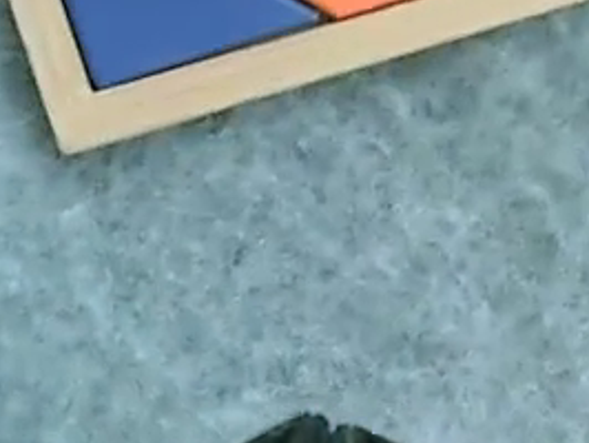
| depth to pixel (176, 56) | 8 in |
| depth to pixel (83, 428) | 9 in |
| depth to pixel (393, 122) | 9 in |
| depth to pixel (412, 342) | 9 in |
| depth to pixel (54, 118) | 8 in |
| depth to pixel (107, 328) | 9 in |
